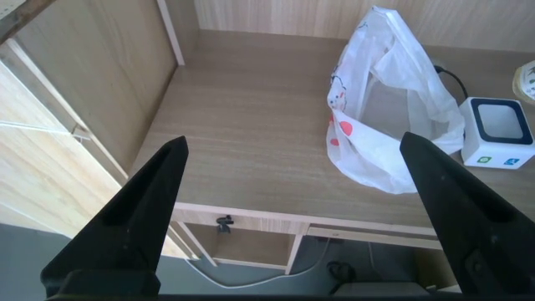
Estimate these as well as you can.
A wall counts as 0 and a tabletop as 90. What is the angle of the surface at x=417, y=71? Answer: ~14°
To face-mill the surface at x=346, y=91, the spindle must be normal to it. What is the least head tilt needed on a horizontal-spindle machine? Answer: ~44°
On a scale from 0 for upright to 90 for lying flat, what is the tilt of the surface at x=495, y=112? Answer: ~81°
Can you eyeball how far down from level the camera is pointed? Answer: ~56°
